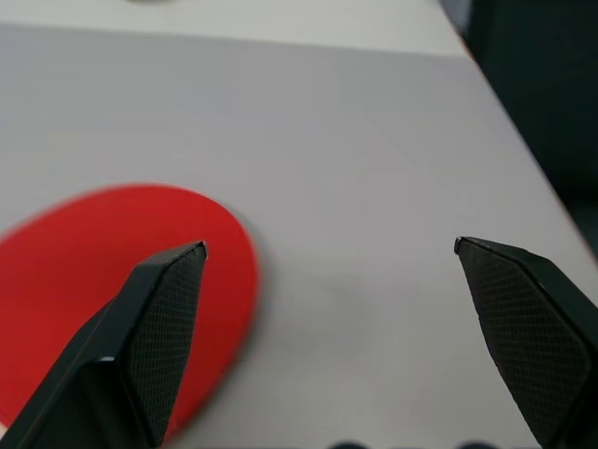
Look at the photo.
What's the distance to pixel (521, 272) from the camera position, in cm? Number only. 7.7
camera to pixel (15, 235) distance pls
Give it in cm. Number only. 22.5
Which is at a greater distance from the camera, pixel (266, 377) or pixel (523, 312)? pixel (266, 377)
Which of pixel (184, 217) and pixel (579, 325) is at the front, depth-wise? pixel (579, 325)
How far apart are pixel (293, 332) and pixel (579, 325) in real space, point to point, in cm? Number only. 15.1
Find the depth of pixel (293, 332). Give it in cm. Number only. 20.1
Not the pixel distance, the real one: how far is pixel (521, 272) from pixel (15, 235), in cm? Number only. 26.1
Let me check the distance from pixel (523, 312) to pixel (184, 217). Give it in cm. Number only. 20.1
